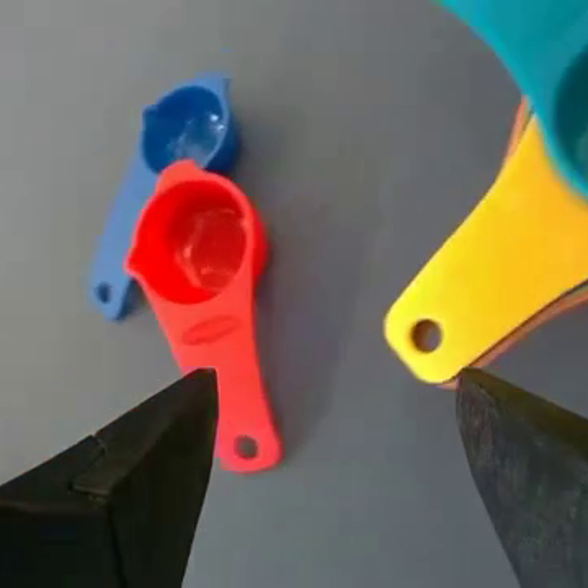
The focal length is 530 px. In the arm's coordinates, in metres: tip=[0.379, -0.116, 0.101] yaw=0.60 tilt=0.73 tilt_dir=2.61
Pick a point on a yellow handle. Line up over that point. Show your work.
Yellow handle: at (449, 319)
Where the gripper would land: (414, 423)
Offset right in the picture ≈ 0.019 m
Offset up in the picture ≈ 0.026 m
Picture right, in the arm's axes = (cos(yaw), sin(yaw)) = (cos(0.60), sin(0.60)) = (0.825, 0.565)
Picture up, in the arm's axes = (-sin(yaw), cos(yaw)) = (-0.565, 0.825)
Move = offset right * picture right + offset up * picture up = 0.019 * (0.825, 0.565) + 0.026 * (-0.565, 0.825) = (0.001, 0.032) m
Target = tip + move = (0.379, -0.116) + (0.001, 0.032) = (0.380, -0.084) m
Distance to move = sqrt(0.001^2 + 0.032^2) = 0.032 m
Already lined up (within 0.02 m)? 0.032 >= 0.02, so no
